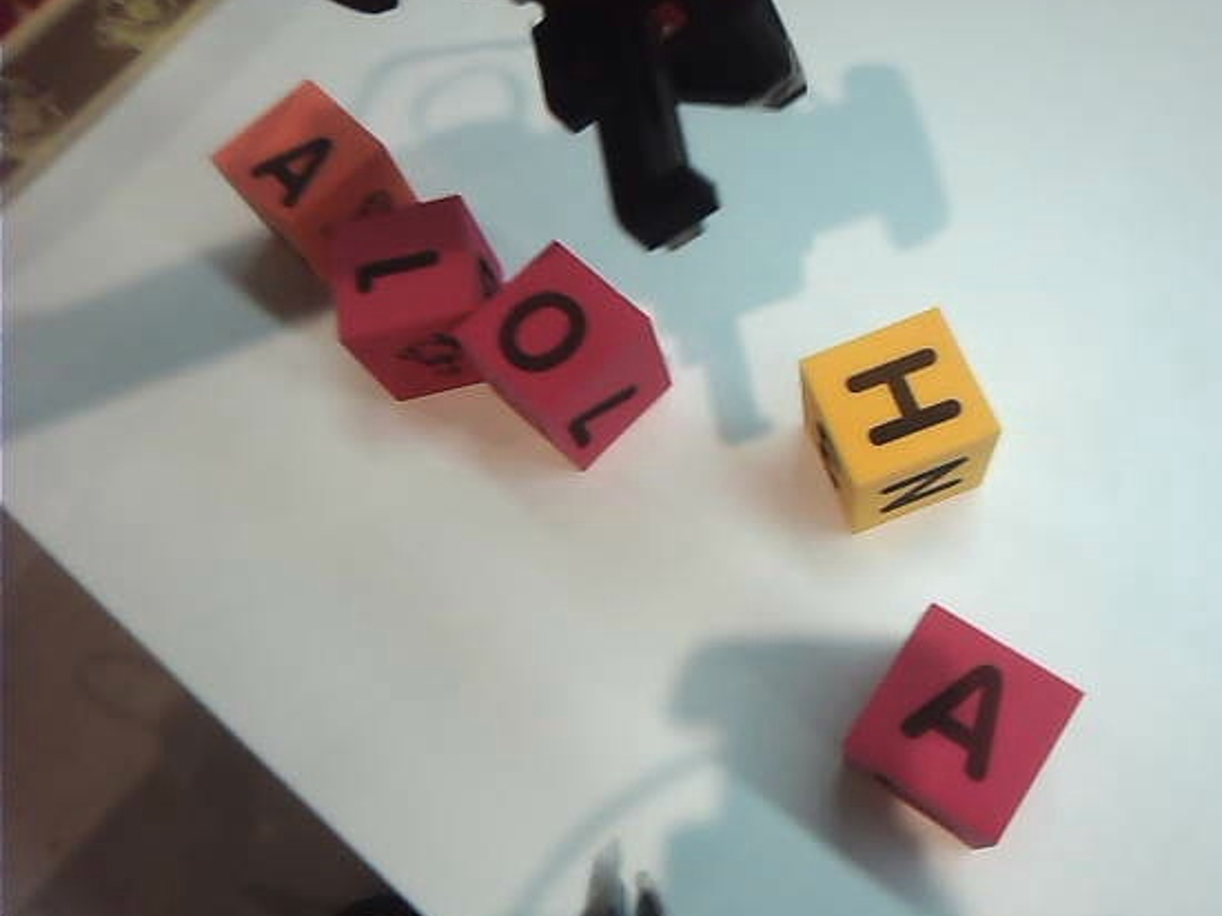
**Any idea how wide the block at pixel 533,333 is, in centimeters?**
Roughly 6.5 cm

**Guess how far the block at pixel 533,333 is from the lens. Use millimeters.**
Roughly 350 mm

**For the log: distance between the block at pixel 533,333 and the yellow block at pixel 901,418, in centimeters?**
Roughly 13.0 cm

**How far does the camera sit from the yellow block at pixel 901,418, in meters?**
Roughly 0.325 m

